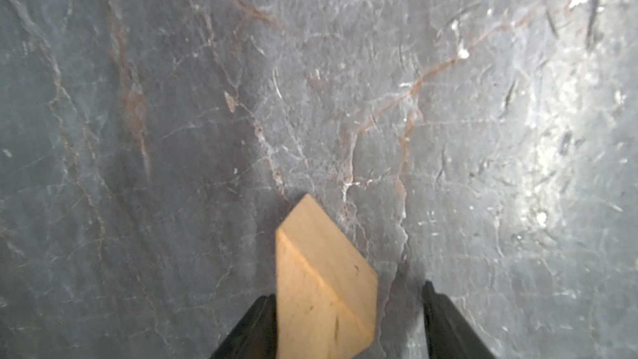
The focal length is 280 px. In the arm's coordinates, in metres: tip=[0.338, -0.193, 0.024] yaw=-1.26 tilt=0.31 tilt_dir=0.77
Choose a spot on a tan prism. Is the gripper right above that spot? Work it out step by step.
Tan prism: pixel (324, 303)
Spot straight below the gripper: (347, 314)
Error right in the image ≈ -0.004 m
Error up in the image ≈ 0.016 m
Image right, in the arm's axes = (cos(yaw), sin(yaw)) = (cos(-1.26), sin(-1.26)) = (0.306, -0.952)
Image up, in the arm's axes = (-sin(yaw), cos(yaw)) = (0.952, 0.306)
Move = error right × image right + error up × image up = -0.004 × (0.306, -0.952) + 0.016 × (0.952, 0.306) = (0.014, 0.009) m
New position = tip + move = (0.338, -0.193) + (0.014, 0.009) = (0.352, -0.184) m
Length of the move = √(0.014² + 0.009²) = 0.017 m
Lined up (within 0.02 m)? 0.017 < 0.02, so yes
